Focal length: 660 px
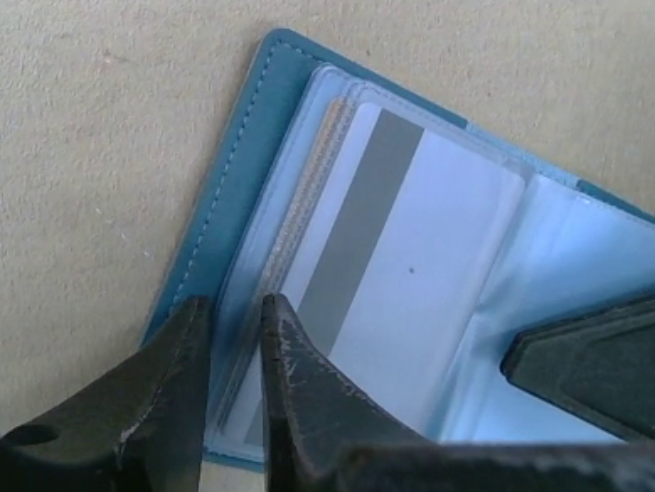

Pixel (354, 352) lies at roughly 0.167 meters from the camera.
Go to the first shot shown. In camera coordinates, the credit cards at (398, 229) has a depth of 0.164 meters.
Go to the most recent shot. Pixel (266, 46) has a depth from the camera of 0.150 meters.
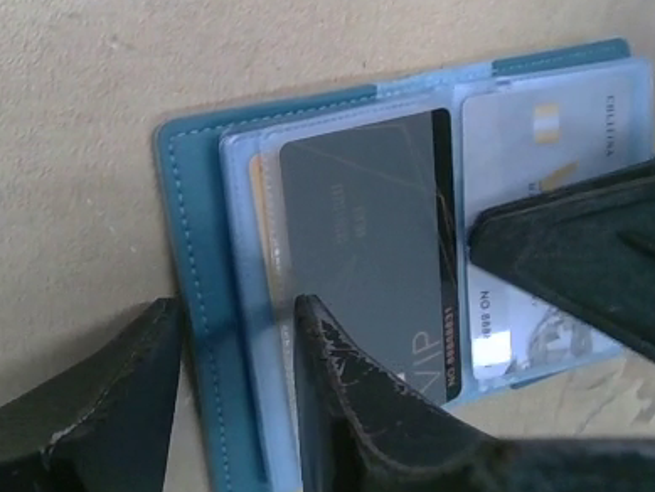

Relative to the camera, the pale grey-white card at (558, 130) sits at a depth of 0.191 meters.
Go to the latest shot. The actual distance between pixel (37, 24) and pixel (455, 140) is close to 0.107 meters.
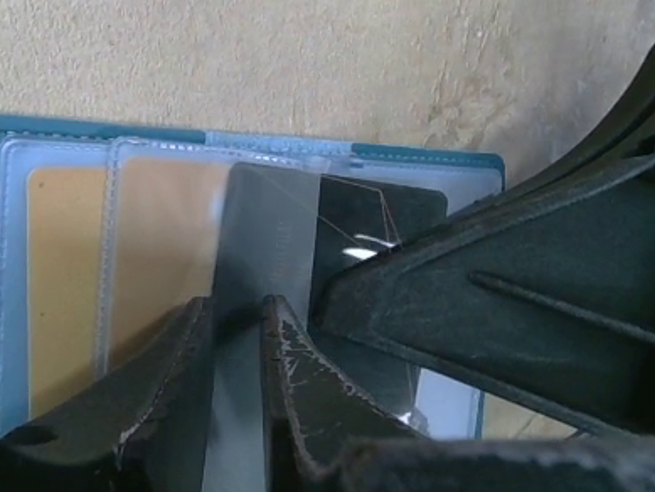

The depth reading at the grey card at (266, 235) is 0.159 meters.
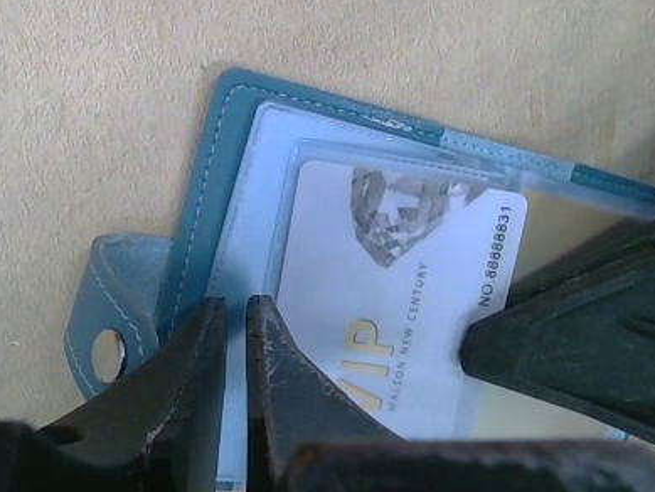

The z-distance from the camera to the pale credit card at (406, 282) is 0.158 meters.
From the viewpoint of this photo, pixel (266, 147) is 0.145 meters away.
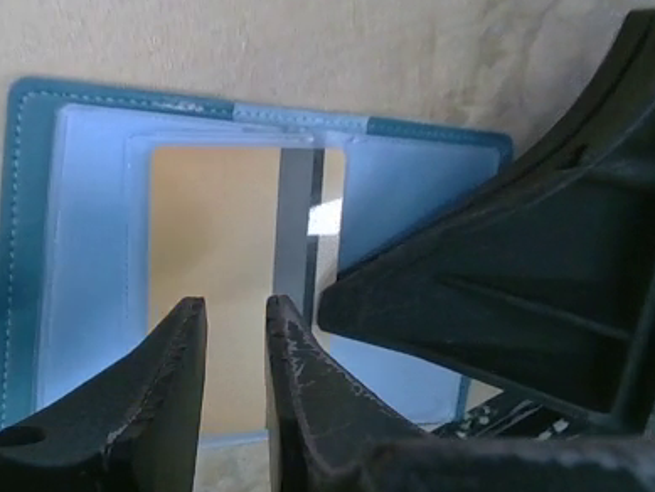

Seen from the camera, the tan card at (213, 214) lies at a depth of 0.185 meters.
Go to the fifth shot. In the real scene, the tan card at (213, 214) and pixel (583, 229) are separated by 0.098 meters, point to point.
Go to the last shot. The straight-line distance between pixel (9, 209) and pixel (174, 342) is 0.079 meters.
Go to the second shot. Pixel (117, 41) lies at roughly 0.130 meters from the camera.
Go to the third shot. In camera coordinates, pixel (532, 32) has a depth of 0.215 meters.
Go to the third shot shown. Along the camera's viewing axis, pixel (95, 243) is 0.140 meters out.
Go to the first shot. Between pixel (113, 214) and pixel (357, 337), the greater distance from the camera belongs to pixel (357, 337).
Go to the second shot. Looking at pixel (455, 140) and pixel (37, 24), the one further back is pixel (455, 140).
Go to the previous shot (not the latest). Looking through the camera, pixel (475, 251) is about 0.161 meters away.
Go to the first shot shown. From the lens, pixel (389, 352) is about 0.171 meters away.
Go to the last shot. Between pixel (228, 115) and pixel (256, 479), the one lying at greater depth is pixel (256, 479).
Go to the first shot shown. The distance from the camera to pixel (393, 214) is 0.163 meters.
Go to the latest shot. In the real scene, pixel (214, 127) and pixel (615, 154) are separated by 0.101 meters, point to point.
